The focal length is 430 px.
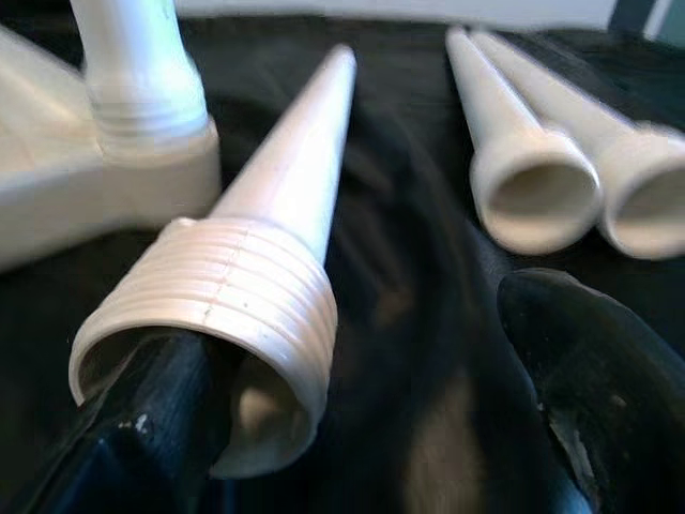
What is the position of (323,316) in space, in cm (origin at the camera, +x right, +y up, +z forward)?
(-0.4, -1.3, 8.9)

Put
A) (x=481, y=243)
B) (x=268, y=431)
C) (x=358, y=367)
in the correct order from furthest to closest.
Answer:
(x=481, y=243)
(x=358, y=367)
(x=268, y=431)

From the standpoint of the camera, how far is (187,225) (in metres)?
0.097

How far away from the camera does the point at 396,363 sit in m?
0.118

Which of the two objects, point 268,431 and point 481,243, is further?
point 481,243

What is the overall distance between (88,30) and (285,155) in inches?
3.31

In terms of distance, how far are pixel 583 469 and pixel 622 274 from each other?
115 millimetres

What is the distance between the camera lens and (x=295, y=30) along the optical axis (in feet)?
1.529

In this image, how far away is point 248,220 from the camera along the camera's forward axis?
101mm

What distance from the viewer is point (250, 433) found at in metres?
0.085

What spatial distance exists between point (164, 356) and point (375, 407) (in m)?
0.060

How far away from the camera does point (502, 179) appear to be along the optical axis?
0.160m

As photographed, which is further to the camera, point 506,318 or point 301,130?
point 301,130

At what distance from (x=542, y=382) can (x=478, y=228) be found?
0.318ft

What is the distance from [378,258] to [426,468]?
7.8 centimetres

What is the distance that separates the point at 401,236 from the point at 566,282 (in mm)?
90

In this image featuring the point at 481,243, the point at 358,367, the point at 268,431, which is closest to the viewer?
the point at 268,431

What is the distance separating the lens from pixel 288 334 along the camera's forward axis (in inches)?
2.96

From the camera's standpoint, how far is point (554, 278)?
0.082m

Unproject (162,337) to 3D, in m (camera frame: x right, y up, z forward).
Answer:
(-0.029, -0.013, 0.067)

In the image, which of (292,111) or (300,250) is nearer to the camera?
(300,250)

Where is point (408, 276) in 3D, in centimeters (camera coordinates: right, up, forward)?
(2.2, -0.8, 14.9)

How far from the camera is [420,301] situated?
0.138 metres
